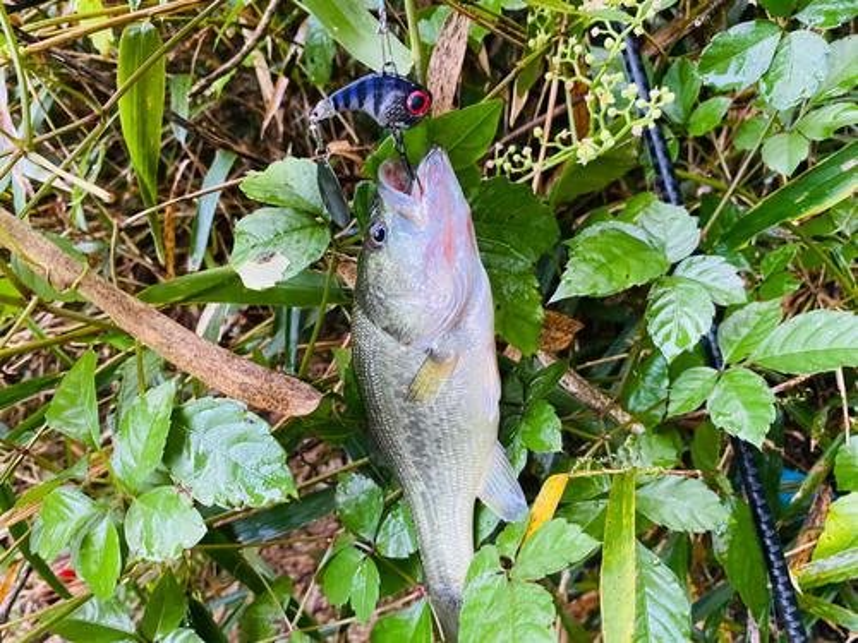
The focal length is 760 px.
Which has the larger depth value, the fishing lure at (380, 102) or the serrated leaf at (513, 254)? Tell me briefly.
The serrated leaf is the farther one.
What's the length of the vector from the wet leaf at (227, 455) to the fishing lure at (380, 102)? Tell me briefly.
About 6.3 in apart.
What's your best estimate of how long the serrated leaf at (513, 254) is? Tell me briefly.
It measures roughly 3.1 in.
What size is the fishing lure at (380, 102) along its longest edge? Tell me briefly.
Around 1.7 in, longest side.
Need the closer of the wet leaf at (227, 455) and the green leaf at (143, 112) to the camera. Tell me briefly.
Looks like the wet leaf.
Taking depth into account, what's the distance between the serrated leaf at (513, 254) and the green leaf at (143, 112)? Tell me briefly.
Just about 8.1 in.
